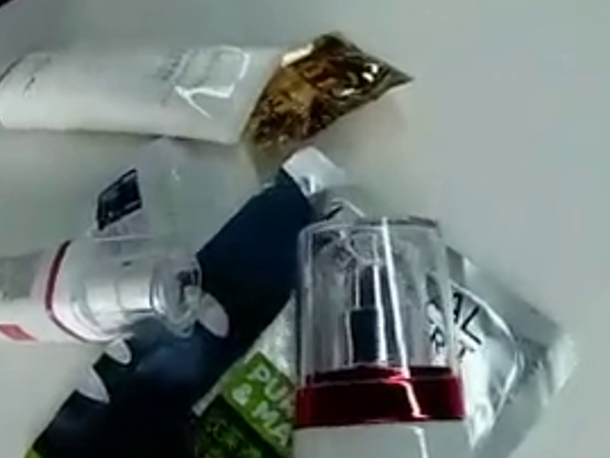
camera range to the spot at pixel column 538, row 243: 5.6 in
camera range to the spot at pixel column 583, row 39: 7.4 in
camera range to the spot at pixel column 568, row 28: 7.6 in
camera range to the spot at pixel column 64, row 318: 5.2 in
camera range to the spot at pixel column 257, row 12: 9.2 in
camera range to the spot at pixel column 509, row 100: 6.8 in
